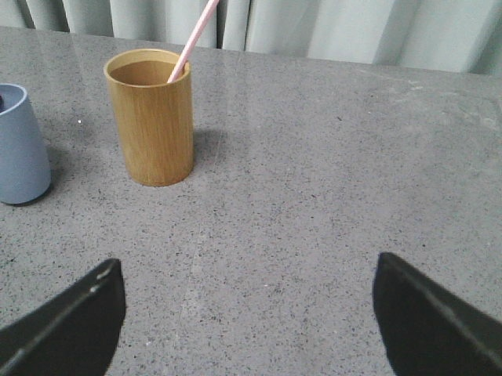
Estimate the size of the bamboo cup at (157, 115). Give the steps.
True span ~ 14.8 cm
Edges: (142, 48), (173, 183)
Span in the image = sqrt((173 - 142)**2 + (183 - 48)**2) = 139 px
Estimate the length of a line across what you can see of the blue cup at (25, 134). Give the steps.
True span ~ 11.6 cm
Edges: (25, 89), (25, 202)
Span in the image = 202 - 89 = 113 px
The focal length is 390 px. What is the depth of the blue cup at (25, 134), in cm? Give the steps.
Depth = focal length * true span / span in the image = 390 * 11.6 / 113 = 40.0 cm
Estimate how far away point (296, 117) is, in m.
0.566
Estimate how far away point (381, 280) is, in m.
0.109
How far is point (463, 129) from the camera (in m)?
0.569
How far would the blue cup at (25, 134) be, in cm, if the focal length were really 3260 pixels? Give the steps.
Depth = focal length * true span / span in the image = 3260 * 11.6 / 113 = 334.7 cm
